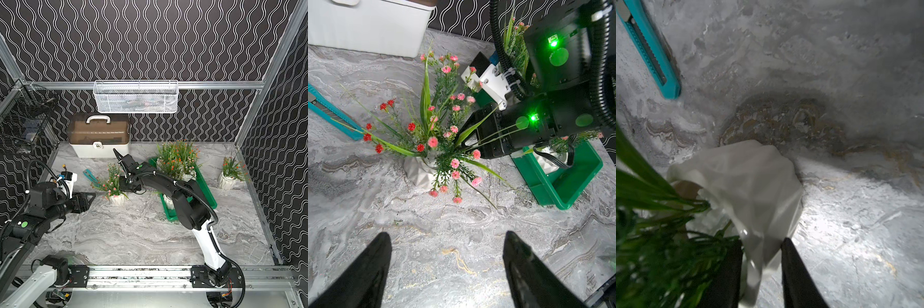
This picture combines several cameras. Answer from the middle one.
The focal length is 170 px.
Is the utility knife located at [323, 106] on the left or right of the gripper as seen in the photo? Left.
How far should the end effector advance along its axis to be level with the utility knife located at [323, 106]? Roughly 23.9 cm.
